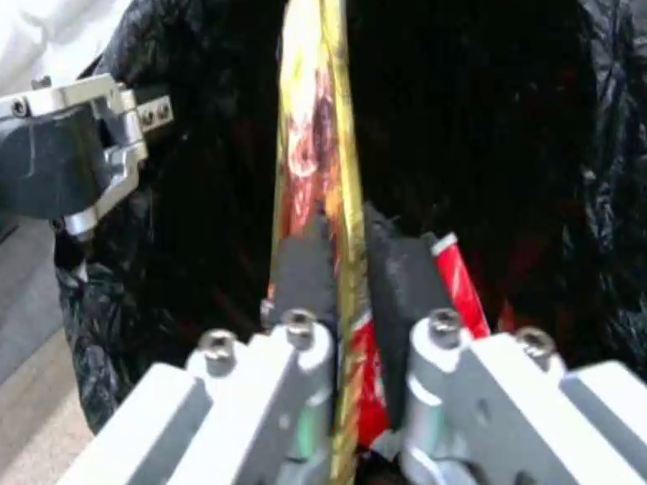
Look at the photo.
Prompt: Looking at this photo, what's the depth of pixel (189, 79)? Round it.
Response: 9 in, roughly.

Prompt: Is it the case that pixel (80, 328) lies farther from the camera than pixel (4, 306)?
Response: No.

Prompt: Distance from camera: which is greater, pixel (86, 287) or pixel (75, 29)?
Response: Looks like pixel (75, 29).

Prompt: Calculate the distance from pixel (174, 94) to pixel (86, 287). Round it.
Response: About 3 in apart.

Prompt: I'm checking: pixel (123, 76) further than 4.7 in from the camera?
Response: Yes.

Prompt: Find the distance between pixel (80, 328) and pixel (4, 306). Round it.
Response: My estimate is 22 in.

